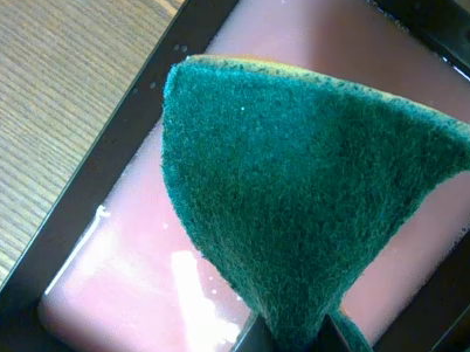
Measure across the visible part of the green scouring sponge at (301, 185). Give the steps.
Physical size ≈ 5.2 cm
Opposite edges: (252, 309), (344, 80)
Size in pixels = √((344 - 252)² + (309 - 80)²) = 247 px
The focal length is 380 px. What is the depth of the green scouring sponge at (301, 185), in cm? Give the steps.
Depth = focal length · physical size / size in pixels = 380 · 5.2 / 247 = 8.0 cm
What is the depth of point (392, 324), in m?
0.222
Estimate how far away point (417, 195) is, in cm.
7.7
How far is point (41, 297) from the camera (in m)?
0.217
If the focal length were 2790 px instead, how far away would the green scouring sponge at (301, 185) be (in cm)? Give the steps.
Depth = focal length · physical size / size in pixels = 2790 · 5.2 / 247 = 58.7 cm
